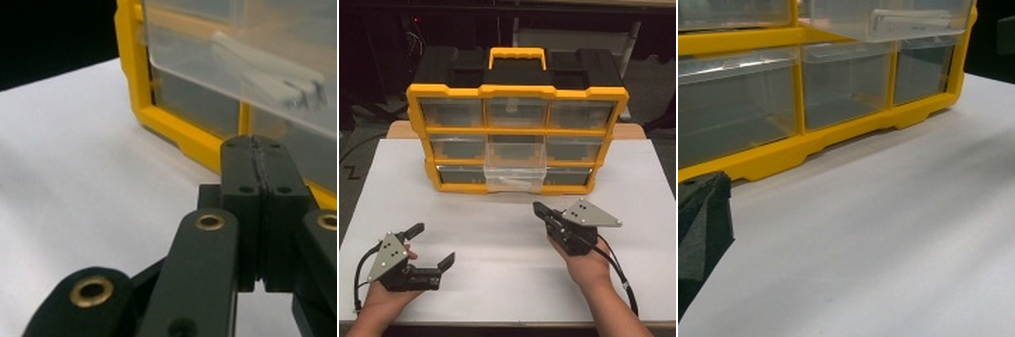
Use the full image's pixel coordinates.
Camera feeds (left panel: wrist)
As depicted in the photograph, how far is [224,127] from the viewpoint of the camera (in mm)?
286

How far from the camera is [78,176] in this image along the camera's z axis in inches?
12.32

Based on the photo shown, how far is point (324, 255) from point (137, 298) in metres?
0.035

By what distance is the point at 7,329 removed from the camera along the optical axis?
205 millimetres

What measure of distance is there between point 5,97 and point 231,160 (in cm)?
41.8

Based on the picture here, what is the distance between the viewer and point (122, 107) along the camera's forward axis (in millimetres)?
415

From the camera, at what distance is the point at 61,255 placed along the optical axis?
0.800 feet

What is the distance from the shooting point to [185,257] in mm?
64

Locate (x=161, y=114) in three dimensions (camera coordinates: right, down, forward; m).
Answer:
(-0.005, -0.052, 0.343)

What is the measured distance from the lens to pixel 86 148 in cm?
34.9

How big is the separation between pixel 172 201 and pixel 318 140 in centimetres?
11.8

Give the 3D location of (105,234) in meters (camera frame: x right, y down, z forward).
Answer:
(-0.042, 0.045, 0.256)

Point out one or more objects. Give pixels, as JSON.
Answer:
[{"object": "protruding drawer", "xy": [268, 59]}]

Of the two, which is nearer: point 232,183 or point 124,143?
point 232,183

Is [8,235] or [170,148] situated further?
[170,148]

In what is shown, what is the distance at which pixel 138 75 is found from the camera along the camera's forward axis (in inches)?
13.29

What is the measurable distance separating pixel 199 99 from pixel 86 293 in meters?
0.249
